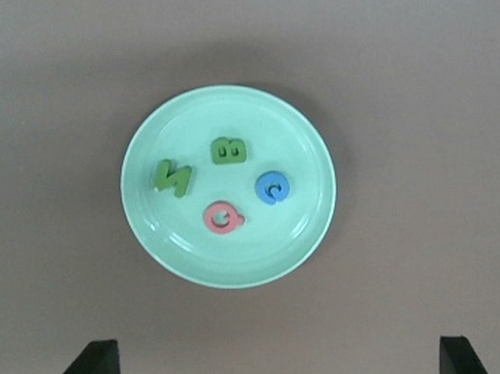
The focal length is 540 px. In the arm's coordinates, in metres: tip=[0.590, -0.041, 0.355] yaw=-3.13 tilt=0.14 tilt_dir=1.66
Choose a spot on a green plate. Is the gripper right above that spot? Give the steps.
Green plate: at (230, 184)
Going straight down, the gripper lands at: (295, 121)
Offset right in the image ≈ -0.064 m
Offset up in the image ≈ -0.064 m
Image right, in the arm's axes = (cos(yaw), sin(yaw)) = (cos(-3.13), sin(-3.13)) = (-1.000, -0.012)
Image up, in the arm's axes = (-sin(yaw), cos(yaw)) = (0.012, -1.000)
Move = offset right * image right + offset up * image up = -0.064 * (-1.000, -0.012) + (-0.064) * (0.012, -1.000) = (0.063, 0.065) m
Goal = tip + move = (0.590, -0.041) + (0.063, 0.065) = (0.653, 0.024) m
Distance to move = sqrt(0.063^2 + 0.065^2) = 0.091 m
Lined up (within 0.02 m)? 0.091 >= 0.02, so no
